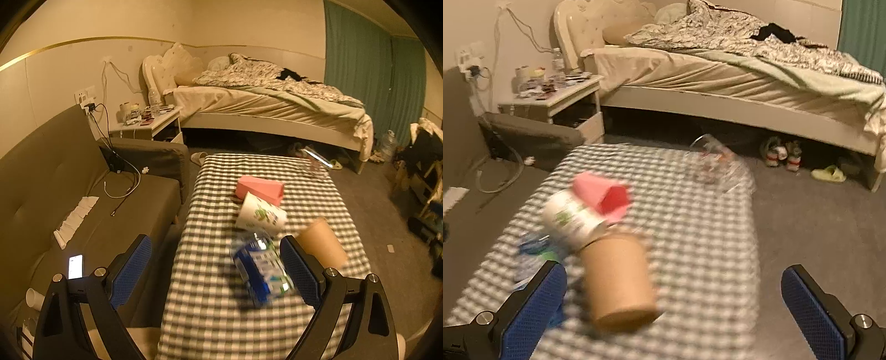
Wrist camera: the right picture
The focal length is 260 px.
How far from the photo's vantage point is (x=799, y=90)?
1159mm

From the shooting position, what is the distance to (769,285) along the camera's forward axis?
83.6 cm

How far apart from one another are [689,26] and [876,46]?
7.202ft

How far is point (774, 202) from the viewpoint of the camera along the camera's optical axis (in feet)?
3.955

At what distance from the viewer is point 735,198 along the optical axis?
1.473ft

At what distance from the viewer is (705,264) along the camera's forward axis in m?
0.339

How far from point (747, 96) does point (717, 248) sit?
1129mm

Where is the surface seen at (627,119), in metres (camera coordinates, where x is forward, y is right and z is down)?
(1.843, -0.277, -0.442)

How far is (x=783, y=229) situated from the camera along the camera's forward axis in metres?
1.062

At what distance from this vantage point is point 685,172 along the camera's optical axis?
51.4 centimetres

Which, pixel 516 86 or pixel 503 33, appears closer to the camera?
pixel 503 33

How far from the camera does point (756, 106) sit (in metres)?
1.278

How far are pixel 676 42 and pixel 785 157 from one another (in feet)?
3.002

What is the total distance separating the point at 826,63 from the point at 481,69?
1.764 metres

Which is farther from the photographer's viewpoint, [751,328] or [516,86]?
[516,86]

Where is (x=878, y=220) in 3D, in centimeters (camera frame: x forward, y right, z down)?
(106.4, 119.7, 21.5)

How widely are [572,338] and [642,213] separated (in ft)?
0.755

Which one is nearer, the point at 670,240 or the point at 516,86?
the point at 670,240

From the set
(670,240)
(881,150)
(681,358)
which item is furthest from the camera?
(881,150)

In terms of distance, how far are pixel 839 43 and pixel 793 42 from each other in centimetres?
106.2

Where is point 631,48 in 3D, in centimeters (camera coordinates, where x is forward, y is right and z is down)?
(142.7, -20.5, -79.9)

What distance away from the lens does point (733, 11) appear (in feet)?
5.441

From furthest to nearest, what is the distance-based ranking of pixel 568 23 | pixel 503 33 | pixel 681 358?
1. pixel 568 23
2. pixel 503 33
3. pixel 681 358
